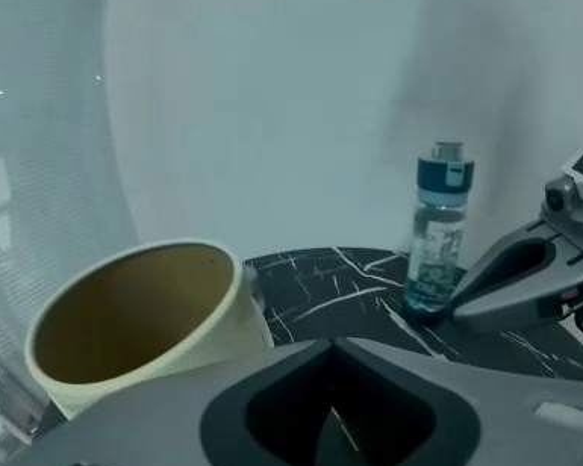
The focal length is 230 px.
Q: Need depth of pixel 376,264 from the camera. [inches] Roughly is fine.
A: The camera is 18 in from pixel 376,264.
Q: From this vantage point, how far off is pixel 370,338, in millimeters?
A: Its depth is about 300 mm.
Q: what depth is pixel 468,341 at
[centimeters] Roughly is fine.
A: Close to 25 cm.
